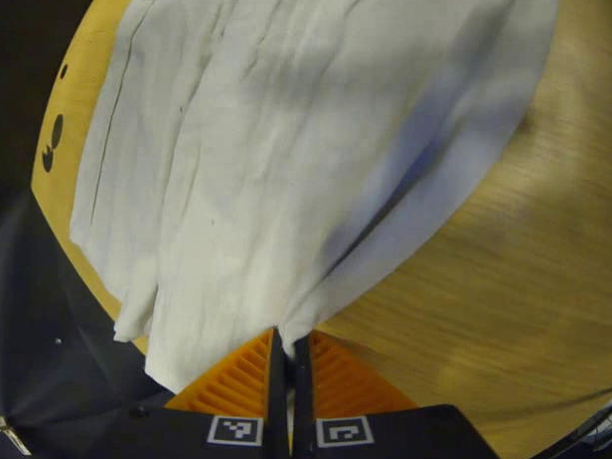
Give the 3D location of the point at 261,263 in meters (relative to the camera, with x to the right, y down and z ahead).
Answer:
(-0.022, 0.020, 0.158)

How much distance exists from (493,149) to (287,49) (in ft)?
0.39

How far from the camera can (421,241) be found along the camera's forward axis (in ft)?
0.42

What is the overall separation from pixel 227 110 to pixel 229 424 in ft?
0.56

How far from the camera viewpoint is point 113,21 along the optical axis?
0.27 meters

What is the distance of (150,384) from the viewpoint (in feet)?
1.70

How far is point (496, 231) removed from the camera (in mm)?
117

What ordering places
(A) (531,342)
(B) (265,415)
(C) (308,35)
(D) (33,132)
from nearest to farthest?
(B) (265,415) < (A) (531,342) < (C) (308,35) < (D) (33,132)

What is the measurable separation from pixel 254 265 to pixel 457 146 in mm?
114

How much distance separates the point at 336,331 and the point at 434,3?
0.623 feet

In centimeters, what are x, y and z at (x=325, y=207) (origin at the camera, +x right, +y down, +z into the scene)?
(0.9, -1.1, 14.2)

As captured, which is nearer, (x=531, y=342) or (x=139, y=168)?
(x=531, y=342)

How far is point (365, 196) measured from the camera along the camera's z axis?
0.438ft

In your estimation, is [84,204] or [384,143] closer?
[384,143]

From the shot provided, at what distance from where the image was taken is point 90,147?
0.898 ft

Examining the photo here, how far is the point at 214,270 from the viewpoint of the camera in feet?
0.56

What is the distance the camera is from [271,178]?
15.4cm

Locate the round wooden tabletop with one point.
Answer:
[584,227]
